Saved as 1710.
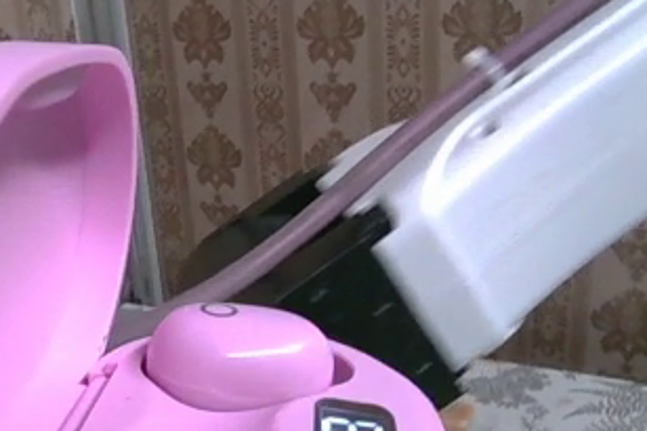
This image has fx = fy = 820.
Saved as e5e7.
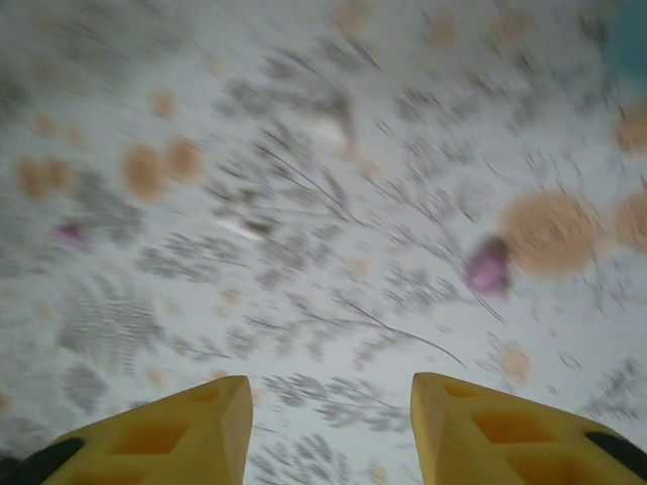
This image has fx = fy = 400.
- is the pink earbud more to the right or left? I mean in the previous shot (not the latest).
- left
